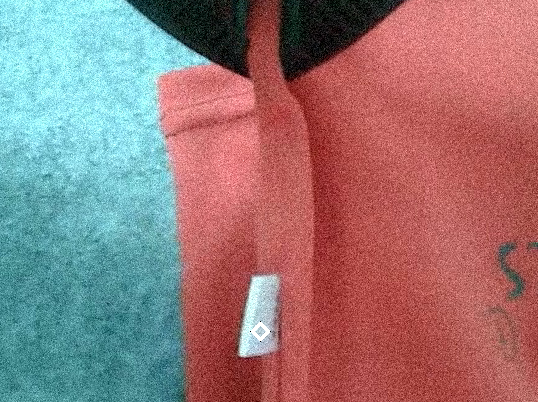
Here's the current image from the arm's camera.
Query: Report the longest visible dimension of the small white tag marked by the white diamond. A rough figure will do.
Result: That's around 17 mm.
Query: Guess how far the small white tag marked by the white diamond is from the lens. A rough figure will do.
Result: Its depth is about 120 mm.
